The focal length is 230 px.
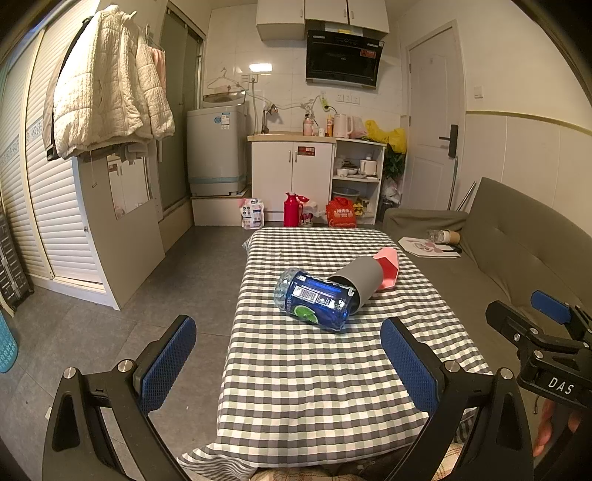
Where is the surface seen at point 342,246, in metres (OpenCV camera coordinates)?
(0.141, -0.017, 0.574)

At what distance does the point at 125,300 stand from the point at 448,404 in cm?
140.3

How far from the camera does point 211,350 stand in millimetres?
847

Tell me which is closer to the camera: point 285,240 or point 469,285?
point 285,240

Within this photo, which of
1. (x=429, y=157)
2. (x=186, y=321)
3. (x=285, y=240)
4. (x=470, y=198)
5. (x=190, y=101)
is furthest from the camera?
(x=190, y=101)

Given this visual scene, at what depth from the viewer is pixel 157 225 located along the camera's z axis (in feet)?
4.559

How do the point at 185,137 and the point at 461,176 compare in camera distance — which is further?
the point at 185,137

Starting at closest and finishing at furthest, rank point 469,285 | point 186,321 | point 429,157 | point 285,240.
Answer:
point 186,321
point 285,240
point 469,285
point 429,157

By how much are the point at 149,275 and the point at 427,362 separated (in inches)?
61.38

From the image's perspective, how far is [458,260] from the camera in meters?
0.936

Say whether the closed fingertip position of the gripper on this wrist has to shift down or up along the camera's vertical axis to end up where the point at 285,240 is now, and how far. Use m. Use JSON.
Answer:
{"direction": "up", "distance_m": 0.067}

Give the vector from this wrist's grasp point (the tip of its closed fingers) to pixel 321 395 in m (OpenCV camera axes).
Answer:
(0.040, 0.134, 0.100)

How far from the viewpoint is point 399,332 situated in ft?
0.294

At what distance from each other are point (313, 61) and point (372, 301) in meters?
2.319

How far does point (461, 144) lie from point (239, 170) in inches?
70.90

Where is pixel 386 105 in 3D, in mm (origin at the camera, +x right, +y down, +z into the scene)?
(1053, -1578, 1886)

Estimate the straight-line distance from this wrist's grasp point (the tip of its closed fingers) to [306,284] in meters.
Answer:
0.194

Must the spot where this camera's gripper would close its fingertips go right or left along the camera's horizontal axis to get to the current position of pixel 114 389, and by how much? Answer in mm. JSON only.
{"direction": "left", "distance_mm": 56}

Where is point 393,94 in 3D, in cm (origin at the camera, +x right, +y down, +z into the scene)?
(114.2, -171.2, 180.9)

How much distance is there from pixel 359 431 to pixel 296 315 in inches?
7.63

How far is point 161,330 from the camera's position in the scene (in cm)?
90.9

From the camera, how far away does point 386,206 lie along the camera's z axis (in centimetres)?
221.6

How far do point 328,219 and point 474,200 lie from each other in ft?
4.102

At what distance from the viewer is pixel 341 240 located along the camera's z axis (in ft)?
1.996

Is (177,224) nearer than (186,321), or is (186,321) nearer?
(186,321)

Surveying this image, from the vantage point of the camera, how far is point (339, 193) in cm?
205.9

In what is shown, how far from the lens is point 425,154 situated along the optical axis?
5.318 ft
